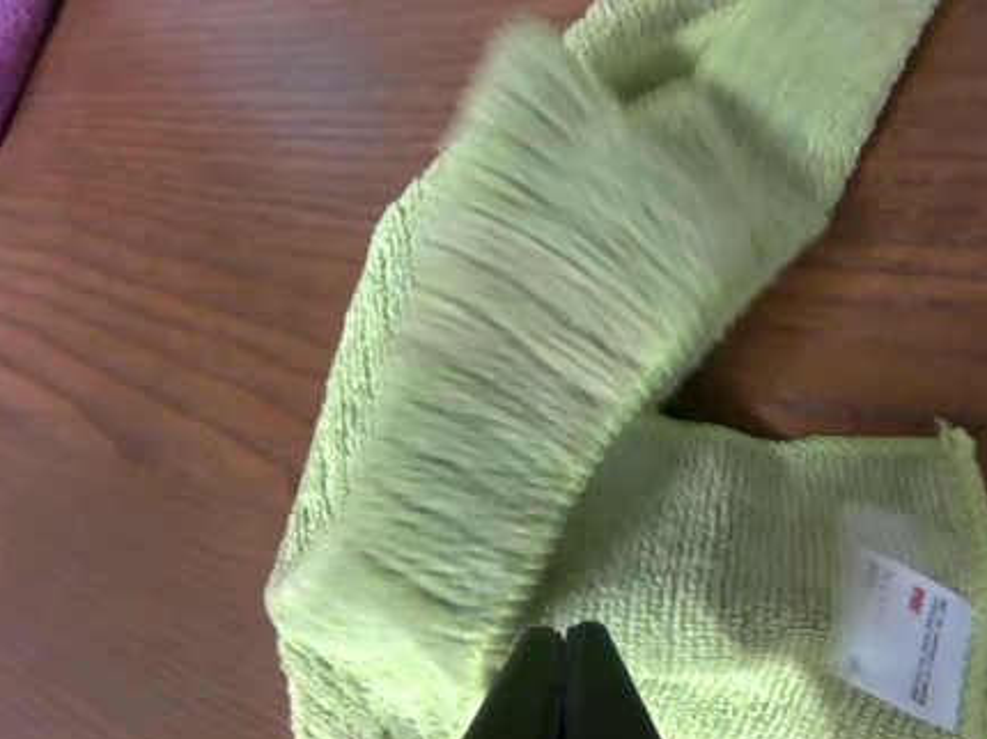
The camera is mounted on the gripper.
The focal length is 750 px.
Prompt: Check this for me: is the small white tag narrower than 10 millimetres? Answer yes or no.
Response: no

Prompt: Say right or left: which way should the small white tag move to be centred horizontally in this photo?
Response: left

